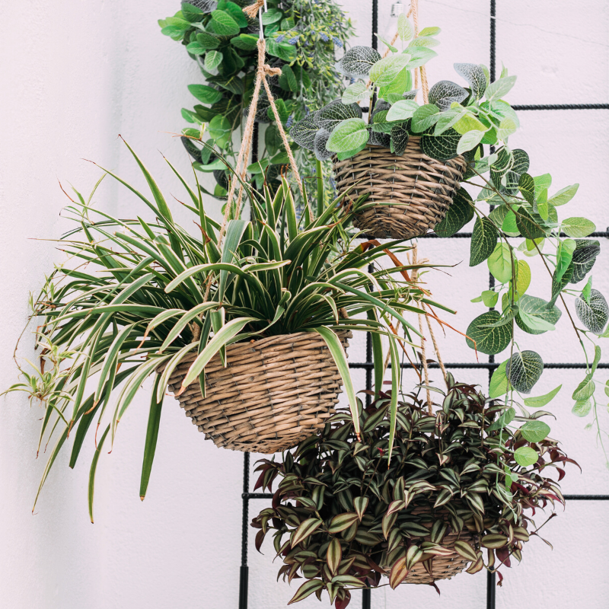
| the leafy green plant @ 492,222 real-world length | 65.6 cm |
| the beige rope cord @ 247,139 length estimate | 50.5 cm |
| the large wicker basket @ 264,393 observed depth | 108.8 cm |
